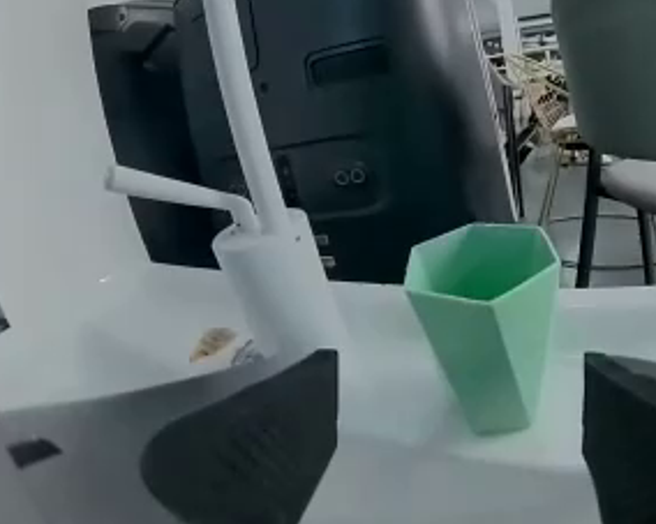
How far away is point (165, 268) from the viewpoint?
492mm

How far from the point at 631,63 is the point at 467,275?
13.94 inches

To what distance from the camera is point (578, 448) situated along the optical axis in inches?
5.18

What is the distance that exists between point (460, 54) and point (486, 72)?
0.121m

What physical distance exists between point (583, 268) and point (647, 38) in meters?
0.557

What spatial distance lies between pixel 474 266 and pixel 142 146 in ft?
2.955

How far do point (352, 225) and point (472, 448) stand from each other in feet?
1.345

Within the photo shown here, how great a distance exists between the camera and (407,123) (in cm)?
44.3

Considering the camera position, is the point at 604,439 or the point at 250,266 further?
the point at 250,266

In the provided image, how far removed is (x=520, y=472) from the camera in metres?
0.140

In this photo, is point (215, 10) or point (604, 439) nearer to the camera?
point (604, 439)

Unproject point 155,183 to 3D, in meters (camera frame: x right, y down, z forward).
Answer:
(-0.075, -0.030, 0.152)

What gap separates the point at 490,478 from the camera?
145mm

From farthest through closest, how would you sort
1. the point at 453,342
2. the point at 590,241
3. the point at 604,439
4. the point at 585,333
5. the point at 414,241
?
1. the point at 590,241
2. the point at 414,241
3. the point at 585,333
4. the point at 453,342
5. the point at 604,439

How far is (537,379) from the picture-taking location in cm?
13.4

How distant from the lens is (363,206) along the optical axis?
1.696 feet

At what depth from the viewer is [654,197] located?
0.384m

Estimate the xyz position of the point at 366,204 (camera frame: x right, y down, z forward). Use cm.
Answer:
(5.4, -8.4, 51.4)

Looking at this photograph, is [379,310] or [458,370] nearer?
[458,370]

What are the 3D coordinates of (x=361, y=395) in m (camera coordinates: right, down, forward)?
(0.018, 0.083, 0.221)

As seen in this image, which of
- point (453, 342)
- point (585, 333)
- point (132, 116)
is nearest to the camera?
point (453, 342)

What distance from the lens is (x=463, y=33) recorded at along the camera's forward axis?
0.450 m

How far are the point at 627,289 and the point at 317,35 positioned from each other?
47.2 centimetres
